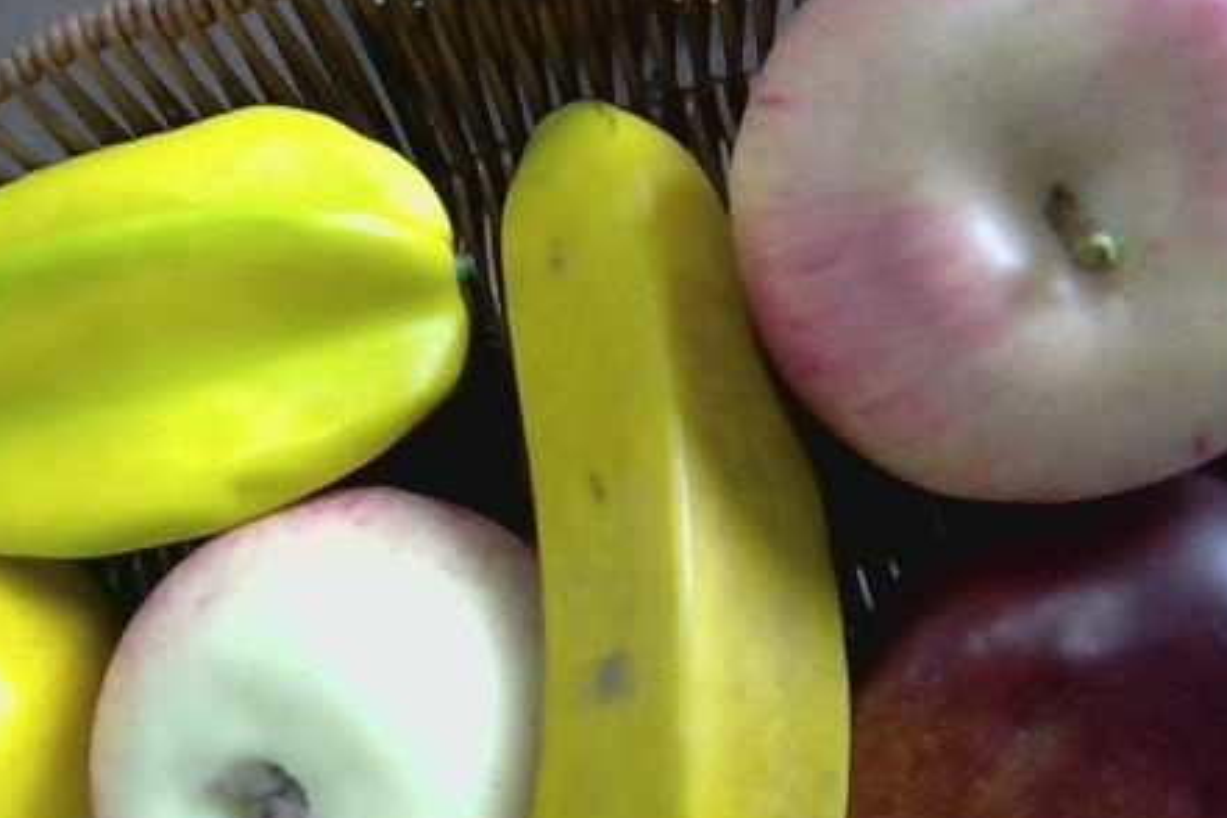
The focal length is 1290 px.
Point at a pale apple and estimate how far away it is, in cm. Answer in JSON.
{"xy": [321, 799], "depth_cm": 17.4}
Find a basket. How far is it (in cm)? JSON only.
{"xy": [171, 62], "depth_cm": 21.6}
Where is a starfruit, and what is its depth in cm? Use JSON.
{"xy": [151, 324], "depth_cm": 18.6}
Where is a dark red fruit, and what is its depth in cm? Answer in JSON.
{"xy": [1083, 780], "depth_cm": 17.3}
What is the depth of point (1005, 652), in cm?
17.8
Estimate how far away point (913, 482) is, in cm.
17.3
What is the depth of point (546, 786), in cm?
17.0
